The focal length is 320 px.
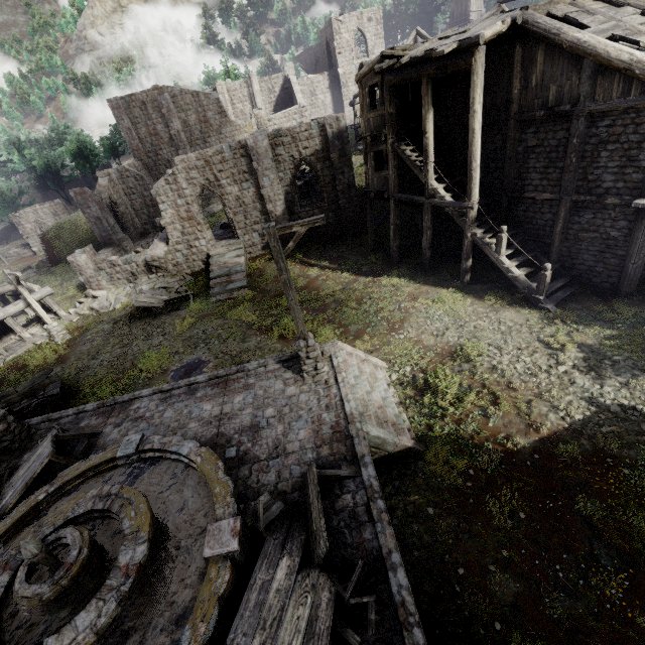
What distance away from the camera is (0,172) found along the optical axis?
79312mm

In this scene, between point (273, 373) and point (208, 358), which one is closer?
point (273, 373)

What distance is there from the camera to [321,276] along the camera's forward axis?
20516mm

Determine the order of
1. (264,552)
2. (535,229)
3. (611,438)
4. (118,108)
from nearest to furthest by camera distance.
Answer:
(264,552) < (611,438) < (535,229) < (118,108)

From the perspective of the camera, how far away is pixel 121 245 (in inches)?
1057

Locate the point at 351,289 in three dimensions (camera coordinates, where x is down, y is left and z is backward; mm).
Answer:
(-1815, -1592, -17875)

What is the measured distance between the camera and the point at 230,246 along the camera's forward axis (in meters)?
23.1

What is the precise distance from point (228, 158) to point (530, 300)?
18.9 meters

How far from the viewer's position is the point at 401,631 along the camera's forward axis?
197 inches

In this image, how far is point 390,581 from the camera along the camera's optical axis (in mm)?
5520

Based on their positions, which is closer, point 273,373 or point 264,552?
point 264,552

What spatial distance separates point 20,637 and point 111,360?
1324 cm

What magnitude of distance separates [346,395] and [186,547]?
4.97m

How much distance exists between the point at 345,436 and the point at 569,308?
10692mm

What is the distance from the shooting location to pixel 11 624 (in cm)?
550

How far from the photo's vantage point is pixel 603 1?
12500 millimetres

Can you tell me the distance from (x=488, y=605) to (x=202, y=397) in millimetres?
8887

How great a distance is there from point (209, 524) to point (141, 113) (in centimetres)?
4248

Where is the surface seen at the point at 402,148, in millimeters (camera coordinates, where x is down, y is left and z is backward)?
(-8288, -3820, -15375)

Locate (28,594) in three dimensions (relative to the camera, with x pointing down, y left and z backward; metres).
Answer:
(4.42, 4.79, -5.25)

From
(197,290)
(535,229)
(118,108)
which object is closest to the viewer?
(535,229)

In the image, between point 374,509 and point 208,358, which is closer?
point 374,509

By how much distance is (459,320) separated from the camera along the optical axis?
13.5 meters
